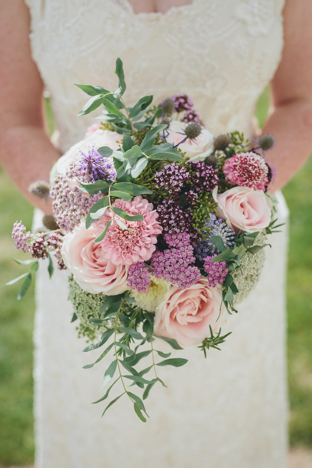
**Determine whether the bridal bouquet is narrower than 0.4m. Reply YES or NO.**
YES.

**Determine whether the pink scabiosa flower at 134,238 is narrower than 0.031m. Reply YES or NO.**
NO.

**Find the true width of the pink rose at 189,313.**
0.085m.

